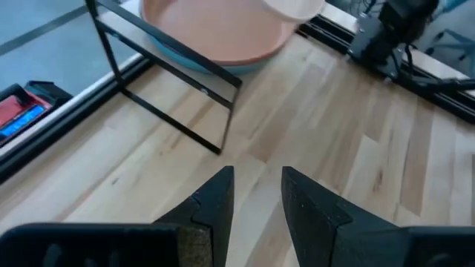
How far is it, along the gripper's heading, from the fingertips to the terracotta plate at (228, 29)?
24.8 cm

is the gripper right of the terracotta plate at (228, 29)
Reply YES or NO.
YES

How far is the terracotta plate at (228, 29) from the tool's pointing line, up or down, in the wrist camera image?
up 7.9 cm

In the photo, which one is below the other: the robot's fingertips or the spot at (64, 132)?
the robot's fingertips

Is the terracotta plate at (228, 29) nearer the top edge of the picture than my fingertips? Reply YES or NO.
YES

